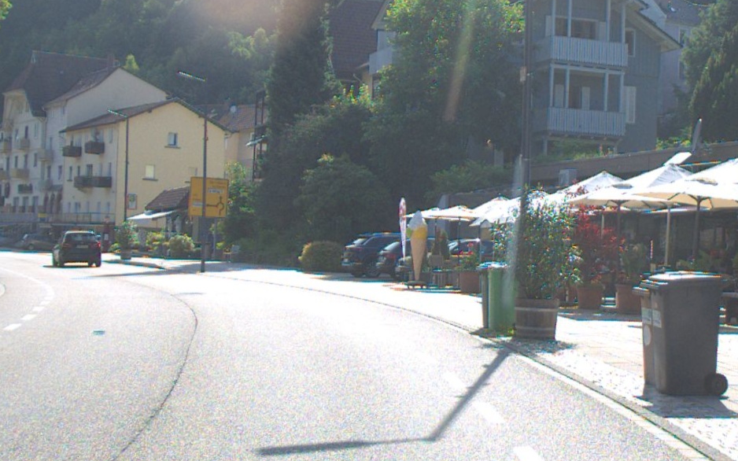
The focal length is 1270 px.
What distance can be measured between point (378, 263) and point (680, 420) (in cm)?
3634

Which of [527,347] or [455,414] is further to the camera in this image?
[527,347]

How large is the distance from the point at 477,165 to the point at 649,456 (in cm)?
4402

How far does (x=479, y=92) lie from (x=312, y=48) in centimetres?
1543

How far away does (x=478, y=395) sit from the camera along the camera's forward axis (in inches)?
442

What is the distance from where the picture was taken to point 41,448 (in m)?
8.56

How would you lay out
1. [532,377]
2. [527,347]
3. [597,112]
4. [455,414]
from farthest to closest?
[597,112] → [527,347] → [532,377] → [455,414]

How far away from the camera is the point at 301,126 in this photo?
6043cm

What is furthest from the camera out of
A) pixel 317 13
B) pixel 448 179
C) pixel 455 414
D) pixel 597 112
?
pixel 317 13

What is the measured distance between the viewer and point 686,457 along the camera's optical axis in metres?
8.16

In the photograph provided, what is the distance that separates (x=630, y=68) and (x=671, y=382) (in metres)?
53.1

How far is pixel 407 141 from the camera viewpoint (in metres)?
57.0

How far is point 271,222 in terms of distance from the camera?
62.2 m

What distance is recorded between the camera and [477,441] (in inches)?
347

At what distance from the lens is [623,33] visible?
60713 mm

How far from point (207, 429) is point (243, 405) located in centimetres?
135

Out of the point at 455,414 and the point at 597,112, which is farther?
the point at 597,112

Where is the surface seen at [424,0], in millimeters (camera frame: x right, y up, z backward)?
(2490, 9840, -56813)

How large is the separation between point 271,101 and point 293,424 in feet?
198

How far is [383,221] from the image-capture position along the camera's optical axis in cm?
5686

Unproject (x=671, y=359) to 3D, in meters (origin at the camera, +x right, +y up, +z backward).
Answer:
(2.69, -1.10, -11.19)

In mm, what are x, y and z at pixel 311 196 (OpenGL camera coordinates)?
(-2544, 1459, -56891)
